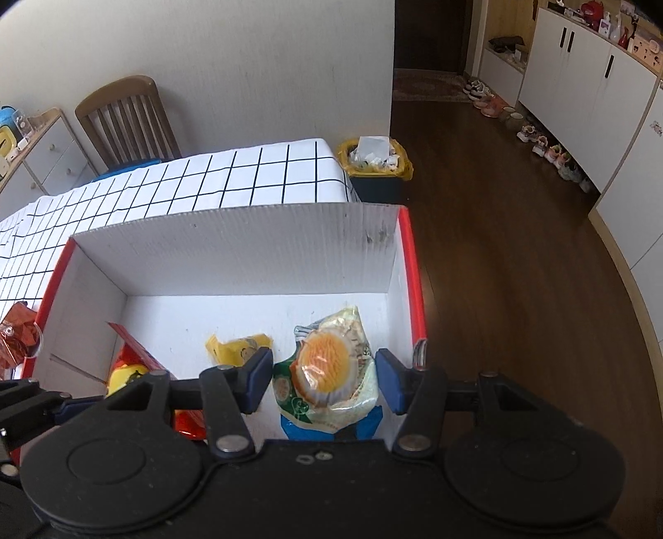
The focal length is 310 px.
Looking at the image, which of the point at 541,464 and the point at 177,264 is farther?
the point at 177,264

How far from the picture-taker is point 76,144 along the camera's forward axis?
86.4cm

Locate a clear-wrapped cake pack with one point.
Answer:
[327,369]

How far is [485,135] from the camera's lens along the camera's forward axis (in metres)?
1.631

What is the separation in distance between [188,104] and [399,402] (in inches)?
46.16

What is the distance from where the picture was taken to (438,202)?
1329 millimetres

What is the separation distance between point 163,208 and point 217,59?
2.538 feet

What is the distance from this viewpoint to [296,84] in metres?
0.901

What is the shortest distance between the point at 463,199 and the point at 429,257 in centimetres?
41.8

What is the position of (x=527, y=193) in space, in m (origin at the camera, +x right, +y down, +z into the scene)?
(1.082, -0.479, 1.349)

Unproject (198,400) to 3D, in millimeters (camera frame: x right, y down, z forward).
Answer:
(-39, 36, 84)

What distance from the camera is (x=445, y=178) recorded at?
1.416 metres

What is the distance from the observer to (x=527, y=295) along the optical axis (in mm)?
1054

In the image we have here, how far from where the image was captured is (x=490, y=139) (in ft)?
5.282

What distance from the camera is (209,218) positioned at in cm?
19.7

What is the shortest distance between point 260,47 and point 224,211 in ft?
3.014

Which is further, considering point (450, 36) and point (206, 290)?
point (450, 36)

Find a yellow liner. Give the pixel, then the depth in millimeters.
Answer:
[375, 165], 1027 millimeters

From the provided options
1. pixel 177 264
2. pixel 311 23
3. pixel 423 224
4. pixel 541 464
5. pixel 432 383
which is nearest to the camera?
pixel 541 464
